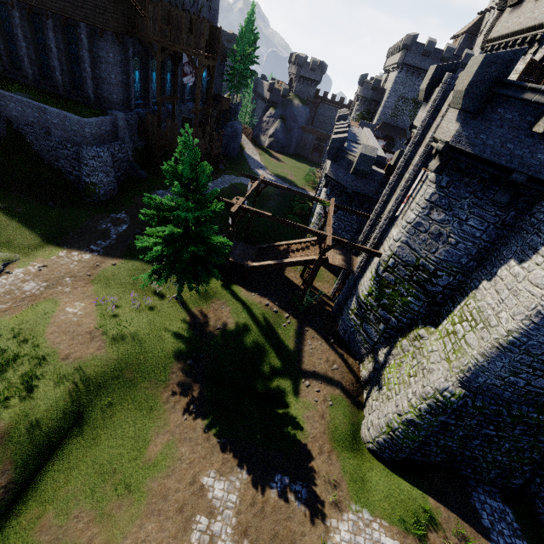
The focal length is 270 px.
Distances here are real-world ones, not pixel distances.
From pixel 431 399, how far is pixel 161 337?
14604 millimetres

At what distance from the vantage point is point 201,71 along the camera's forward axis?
23766 mm

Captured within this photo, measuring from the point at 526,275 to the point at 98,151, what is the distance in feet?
96.1

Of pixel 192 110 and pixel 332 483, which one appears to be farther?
pixel 192 110

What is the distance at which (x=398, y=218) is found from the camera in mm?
16344

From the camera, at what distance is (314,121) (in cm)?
6475

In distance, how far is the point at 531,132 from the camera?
33.0 feet

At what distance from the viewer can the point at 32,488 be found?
1057 centimetres

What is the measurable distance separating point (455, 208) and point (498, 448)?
11.6 metres

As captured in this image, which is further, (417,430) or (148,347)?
(148,347)

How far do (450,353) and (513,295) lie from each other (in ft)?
12.8

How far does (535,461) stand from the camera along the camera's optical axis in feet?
42.2

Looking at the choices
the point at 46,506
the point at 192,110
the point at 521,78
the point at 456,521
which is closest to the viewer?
the point at 46,506

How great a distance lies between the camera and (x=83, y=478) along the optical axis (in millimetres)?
11336

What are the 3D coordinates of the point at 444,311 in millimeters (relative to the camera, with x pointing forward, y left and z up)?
(14617, -9296, -2124)

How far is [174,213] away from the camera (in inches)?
509

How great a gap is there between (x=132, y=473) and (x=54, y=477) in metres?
2.88

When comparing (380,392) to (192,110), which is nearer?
(380,392)

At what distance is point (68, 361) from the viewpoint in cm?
1385

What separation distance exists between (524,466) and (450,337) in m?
6.79

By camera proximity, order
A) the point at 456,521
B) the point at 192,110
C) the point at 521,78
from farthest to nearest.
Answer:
the point at 192,110, the point at 521,78, the point at 456,521

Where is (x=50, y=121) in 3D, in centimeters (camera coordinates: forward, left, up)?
(2219, 1806, 1231)

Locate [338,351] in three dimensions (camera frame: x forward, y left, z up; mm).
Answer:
(19125, -4692, -5588)
